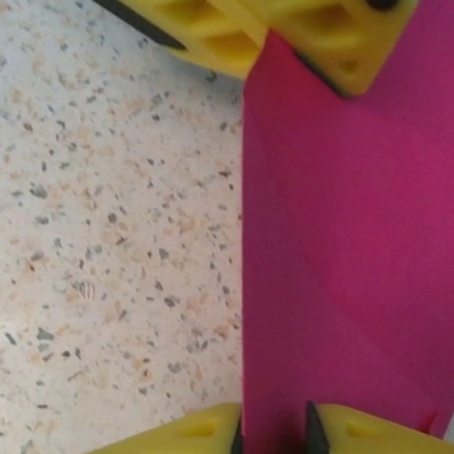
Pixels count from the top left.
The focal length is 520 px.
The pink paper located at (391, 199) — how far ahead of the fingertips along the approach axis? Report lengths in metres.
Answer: Roughly 0.056 m.
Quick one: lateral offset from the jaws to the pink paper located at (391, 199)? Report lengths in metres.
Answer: Right: 0.029 m.
